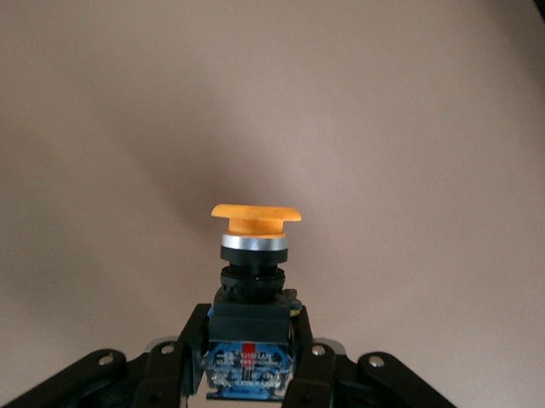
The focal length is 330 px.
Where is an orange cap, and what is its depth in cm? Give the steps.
Position in the image: (249, 220)
Endpoints: (255, 236), (256, 206)
Span in the image = sqrt((256 - 255)^2 + (236 - 206)^2) = 30 px
Real span: about 1.4 cm
Depth = focal length * real span / span in the image = 330 * 1.4 / 30 = 15.4 cm
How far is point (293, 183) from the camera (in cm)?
34.7
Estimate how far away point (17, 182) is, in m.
0.337
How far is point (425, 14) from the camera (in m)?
0.324
